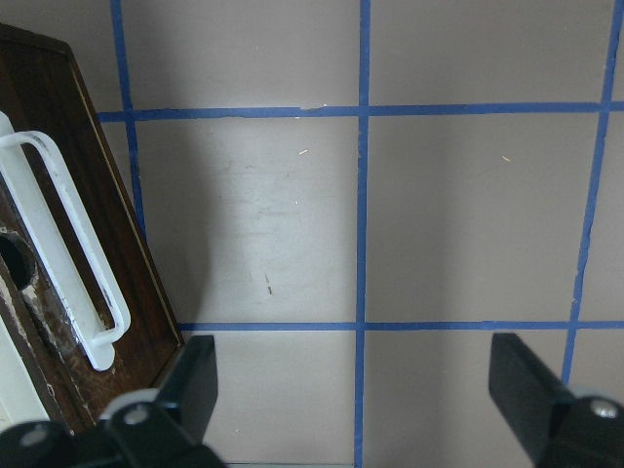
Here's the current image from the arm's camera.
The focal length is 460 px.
Input: Tell me the distance between the camera and the spot at (333, 383).
Output: 53.6 centimetres.
Input: the depth at the spot at (603, 376)?
Output: 52.5 centimetres.
Input: camera to the spot at (11, 175) distance pls
Output: 30.8 centimetres.
Input: Kindly provide the distance between the spot at (525, 126) and the spot at (424, 281).
Output: 18.9 centimetres.
Input: What's the distance from my viewpoint to the spot at (525, 126)?
Output: 45.3 centimetres.
Input: Tell me the distance from the viewpoint to the spot at (437, 183).
Output: 47.1 centimetres.
Input: How much distance separates the camera from the spot at (308, 332)?
Output: 51.9 centimetres.
